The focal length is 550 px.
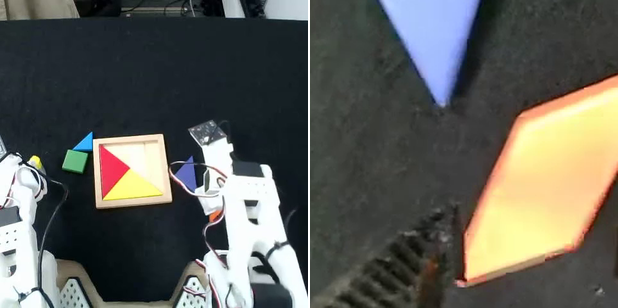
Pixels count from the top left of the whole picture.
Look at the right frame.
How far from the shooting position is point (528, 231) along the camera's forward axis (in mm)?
141

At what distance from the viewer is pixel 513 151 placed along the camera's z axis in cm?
13.2

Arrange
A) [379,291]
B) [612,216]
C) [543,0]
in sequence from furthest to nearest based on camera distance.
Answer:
[612,216] > [543,0] > [379,291]

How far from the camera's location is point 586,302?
155 millimetres

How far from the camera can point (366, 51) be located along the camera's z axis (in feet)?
0.42

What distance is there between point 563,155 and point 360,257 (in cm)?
6.2

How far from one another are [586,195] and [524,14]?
4.7 cm

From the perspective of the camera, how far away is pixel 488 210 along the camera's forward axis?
0.455 feet

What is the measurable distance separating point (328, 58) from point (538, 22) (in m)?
0.05

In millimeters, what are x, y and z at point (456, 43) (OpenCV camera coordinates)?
(-2, -24, 120)

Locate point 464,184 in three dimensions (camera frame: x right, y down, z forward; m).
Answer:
(0.000, 0.008, 0.142)

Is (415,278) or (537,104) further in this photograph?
(537,104)

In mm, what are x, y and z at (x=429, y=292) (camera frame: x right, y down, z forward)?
(-7, 27, 109)

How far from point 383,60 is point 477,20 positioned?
0.02 meters

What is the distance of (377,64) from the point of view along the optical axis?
131 mm

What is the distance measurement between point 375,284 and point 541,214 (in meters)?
0.05

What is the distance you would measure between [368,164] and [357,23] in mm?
35

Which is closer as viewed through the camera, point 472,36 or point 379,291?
point 379,291

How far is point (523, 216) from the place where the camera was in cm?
13.9

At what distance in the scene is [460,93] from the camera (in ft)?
0.43

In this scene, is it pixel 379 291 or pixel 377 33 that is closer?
pixel 379 291

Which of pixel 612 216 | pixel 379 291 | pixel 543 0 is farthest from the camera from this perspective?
pixel 612 216

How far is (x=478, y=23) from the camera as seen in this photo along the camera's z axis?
0.12 m
